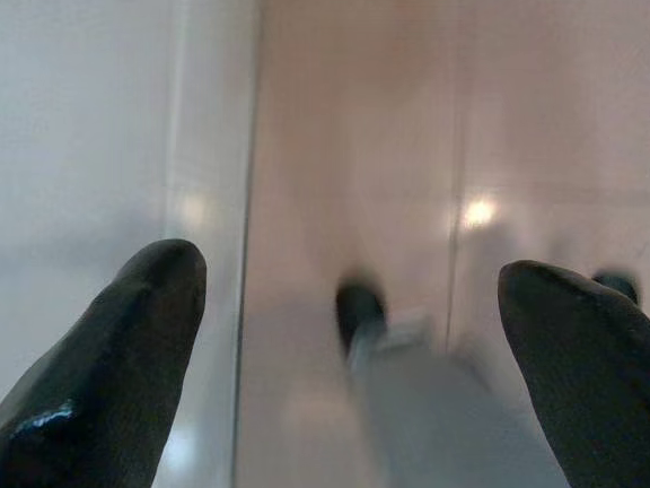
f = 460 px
- I need to know: is point column 615, row 403 over 96 millimetres from the camera?
= no
- Distance, point column 615, row 403 to point column 322, row 330 in millimetres?
= 577
- Point column 646, row 355 to point column 149, row 434, how far in millimetres?
= 76
- Which sits closer to the camera, point column 142, row 467 or point column 596, row 229, in this frame?
= point column 142, row 467
